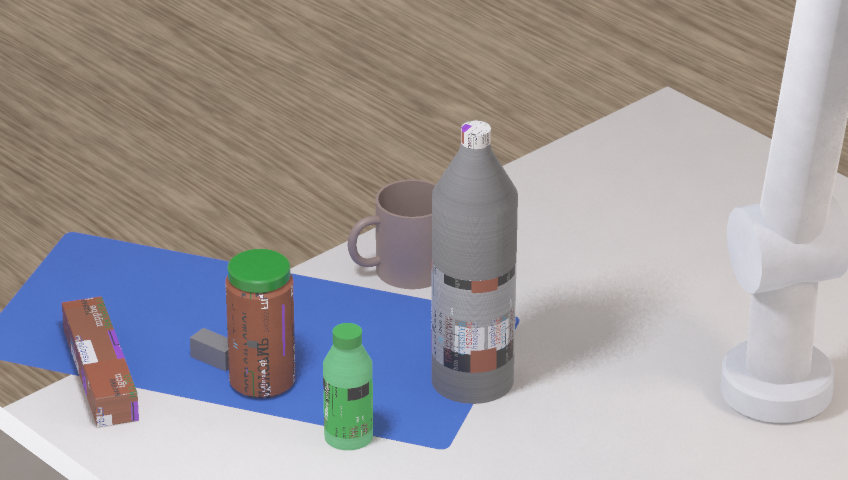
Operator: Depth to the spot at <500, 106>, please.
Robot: Roughly 5.34 m.
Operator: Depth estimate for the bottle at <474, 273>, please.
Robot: Roughly 3.17 m.
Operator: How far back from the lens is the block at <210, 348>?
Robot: Roughly 3.30 m.
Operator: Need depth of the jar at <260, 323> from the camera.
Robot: Roughly 3.21 m.
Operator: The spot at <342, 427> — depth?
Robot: Roughly 3.17 m.
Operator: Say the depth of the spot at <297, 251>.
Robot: Roughly 4.95 m.
